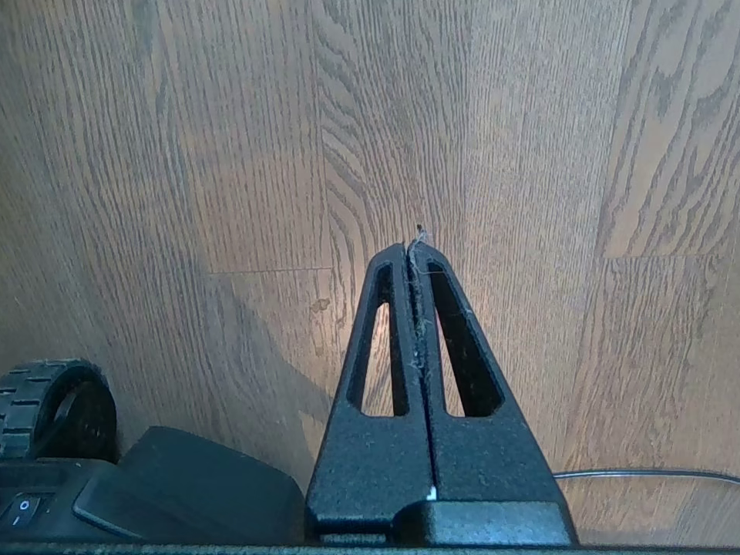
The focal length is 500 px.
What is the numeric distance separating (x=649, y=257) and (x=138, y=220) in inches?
19.16

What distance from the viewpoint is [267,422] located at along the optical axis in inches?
22.09

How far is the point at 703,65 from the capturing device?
406 mm

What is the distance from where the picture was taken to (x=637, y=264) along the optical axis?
472 millimetres

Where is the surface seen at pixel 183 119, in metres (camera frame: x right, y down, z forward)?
(-0.163, -0.138, 0.431)

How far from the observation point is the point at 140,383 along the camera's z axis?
1.783 feet

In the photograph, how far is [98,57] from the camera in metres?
0.411

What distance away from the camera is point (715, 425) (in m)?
0.550

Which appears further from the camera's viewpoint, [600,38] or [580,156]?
[580,156]

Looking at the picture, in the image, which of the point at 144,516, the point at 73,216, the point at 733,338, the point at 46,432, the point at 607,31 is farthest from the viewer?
the point at 733,338

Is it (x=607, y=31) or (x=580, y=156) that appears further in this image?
(x=580, y=156)

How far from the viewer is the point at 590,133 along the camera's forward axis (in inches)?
16.80

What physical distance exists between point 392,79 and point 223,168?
0.169 meters

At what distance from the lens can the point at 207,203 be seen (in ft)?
1.513

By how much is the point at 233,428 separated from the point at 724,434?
55.8 cm

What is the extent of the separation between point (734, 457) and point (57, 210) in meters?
0.774

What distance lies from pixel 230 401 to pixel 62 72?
1.171ft

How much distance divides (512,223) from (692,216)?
16.5 cm

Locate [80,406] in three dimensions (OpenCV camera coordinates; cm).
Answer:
(-27.9, 12.5, 47.2)

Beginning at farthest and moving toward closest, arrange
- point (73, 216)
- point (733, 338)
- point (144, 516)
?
point (733, 338) > point (73, 216) > point (144, 516)

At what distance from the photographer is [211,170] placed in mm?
448

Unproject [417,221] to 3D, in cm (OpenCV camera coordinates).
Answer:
(4.4, -5.2, 46.2)

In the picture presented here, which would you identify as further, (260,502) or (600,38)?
(260,502)
